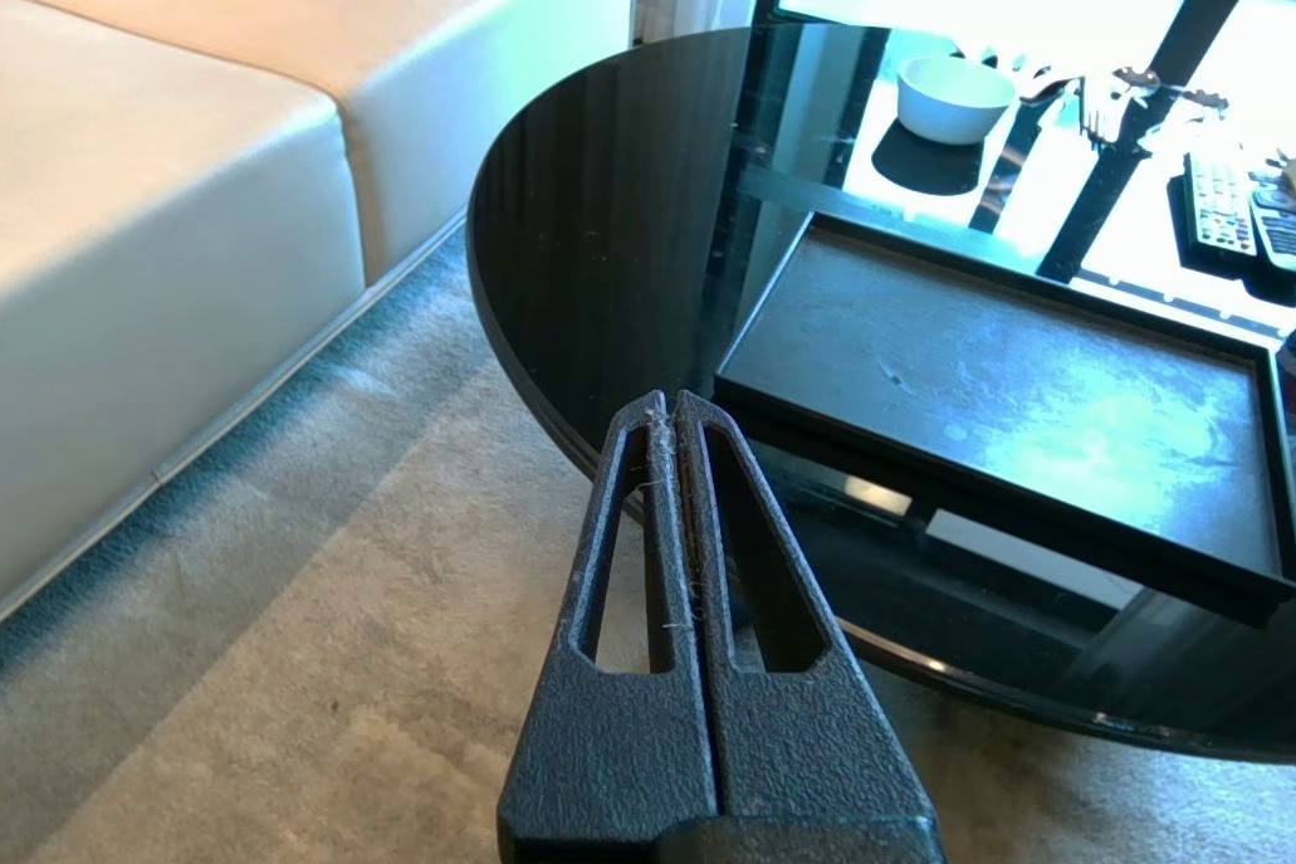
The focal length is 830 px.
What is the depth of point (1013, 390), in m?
0.566
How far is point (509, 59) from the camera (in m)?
1.188
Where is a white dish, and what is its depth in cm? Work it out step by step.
Position in the image: (954, 92)
Opposite edges: (897, 97), (1010, 104)
Span in pixels = √((1010 − 897)² + (104 − 97)²) = 113 px
True span ≈ 11.7 cm
Distance = focal length × true span / span in pixels = 830 × 11.7 / 113 = 85.9 cm
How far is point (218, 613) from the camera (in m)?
0.916
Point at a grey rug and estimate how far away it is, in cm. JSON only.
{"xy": [233, 714], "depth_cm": 83.6}
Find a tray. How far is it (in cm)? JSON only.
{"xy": [1066, 416], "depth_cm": 55.1}
